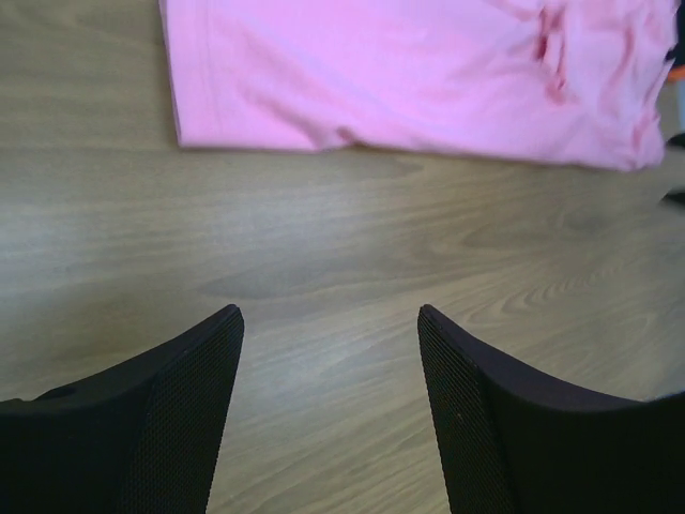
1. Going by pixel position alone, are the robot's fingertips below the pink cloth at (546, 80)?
yes
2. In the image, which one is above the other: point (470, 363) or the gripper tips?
the gripper tips
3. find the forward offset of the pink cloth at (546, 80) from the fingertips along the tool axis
34.6cm
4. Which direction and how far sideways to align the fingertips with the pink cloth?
right by 22.1cm
